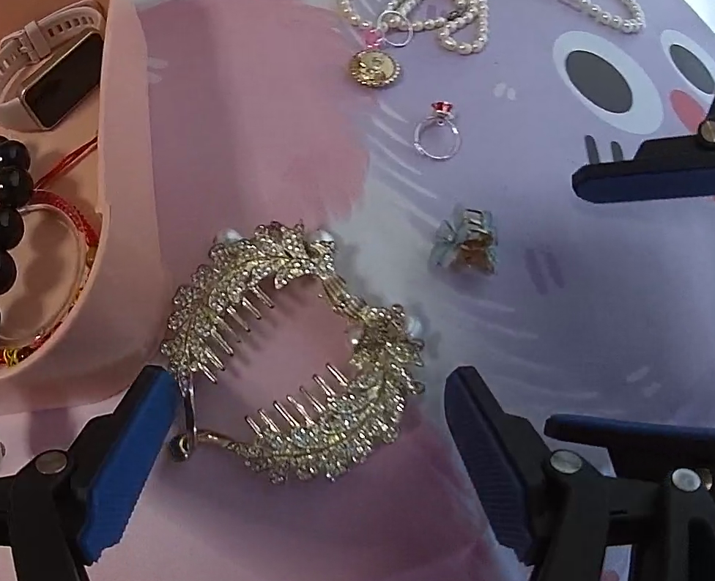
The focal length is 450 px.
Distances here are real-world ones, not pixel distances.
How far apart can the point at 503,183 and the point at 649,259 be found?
0.231 ft

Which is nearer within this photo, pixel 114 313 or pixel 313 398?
pixel 114 313

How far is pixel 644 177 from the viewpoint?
10.9 centimetres

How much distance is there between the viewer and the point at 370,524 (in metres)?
0.12

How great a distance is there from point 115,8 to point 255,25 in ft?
0.24

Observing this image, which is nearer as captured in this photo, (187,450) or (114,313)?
(114,313)

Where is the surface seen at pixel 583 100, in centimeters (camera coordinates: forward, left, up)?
(17.5, -10.7, 8.3)

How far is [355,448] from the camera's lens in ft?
0.40

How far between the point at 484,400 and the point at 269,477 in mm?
64

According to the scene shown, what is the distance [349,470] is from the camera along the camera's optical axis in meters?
0.12

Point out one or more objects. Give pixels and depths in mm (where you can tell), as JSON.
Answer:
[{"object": "sparkly hair comb", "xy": [294, 335], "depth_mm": 134}, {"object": "watch", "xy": [45, 79], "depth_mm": 126}, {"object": "pink box", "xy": [126, 138]}]

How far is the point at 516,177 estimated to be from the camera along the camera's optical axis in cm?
15.8

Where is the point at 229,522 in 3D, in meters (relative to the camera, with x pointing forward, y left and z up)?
(0.115, 0.035, -0.068)

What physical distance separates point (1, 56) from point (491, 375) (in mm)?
242

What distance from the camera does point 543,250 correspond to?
0.492 ft

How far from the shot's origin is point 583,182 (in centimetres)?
12.3

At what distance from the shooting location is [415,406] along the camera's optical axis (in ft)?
0.43

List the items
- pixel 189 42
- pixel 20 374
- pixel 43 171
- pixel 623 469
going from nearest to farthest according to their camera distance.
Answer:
1. pixel 20 374
2. pixel 623 469
3. pixel 43 171
4. pixel 189 42
